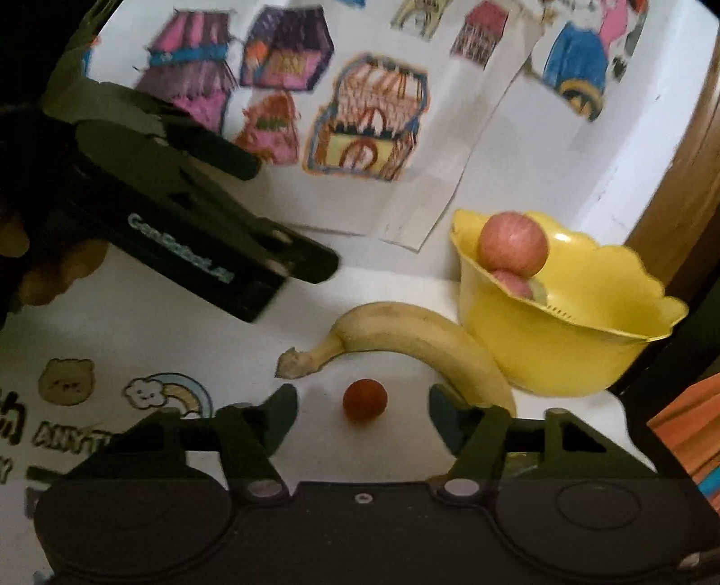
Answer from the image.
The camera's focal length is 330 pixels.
Q: Which of these is closer to the viewer: point (161, 303) or point (458, 421)?
[A] point (161, 303)
[B] point (458, 421)
A: [B]
Q: What is the distance between the camera and the worktop at (157, 329)?
[A] 0.284m
[B] 0.182m
[C] 0.443m
A: [B]
Q: Find the real distance, not the image one, between point (356, 272) and the yellow bowl at (562, 352).
[A] 0.088m
[B] 0.020m
[C] 0.186m
[D] 0.042m
A: [C]
Q: camera to the yellow bowl at (562, 352) distance pls
[A] 0.178m
[B] 0.122m
[C] 0.260m
[D] 0.084m
A: [A]
Q: How far back from point (196, 542) is point (588, 340) along the optical axis?
[A] 0.273m
[B] 0.127m
[C] 0.587m
[D] 1.265m
A: [B]
Q: From the camera, how far is point (576, 61)?
[A] 0.211m
[B] 0.120m
[C] 0.369m
A: [A]
Q: checking depth order, point (159, 290) or point (356, 272) nearer the camera?
[A] point (159, 290)
[B] point (356, 272)
A: [A]
